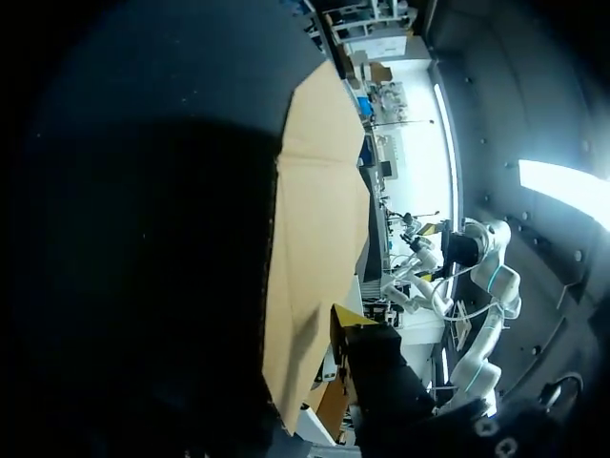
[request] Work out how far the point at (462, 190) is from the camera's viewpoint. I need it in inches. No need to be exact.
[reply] It's about 137 inches away.
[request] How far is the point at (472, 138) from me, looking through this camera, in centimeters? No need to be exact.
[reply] I'd estimate 295 centimeters.
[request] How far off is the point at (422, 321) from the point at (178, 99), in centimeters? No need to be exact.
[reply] Somewhere around 613 centimeters.
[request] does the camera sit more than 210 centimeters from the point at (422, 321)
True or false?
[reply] true
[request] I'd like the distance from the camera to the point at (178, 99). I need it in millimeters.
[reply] Roughly 72 millimeters.
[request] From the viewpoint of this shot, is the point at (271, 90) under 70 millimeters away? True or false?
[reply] false
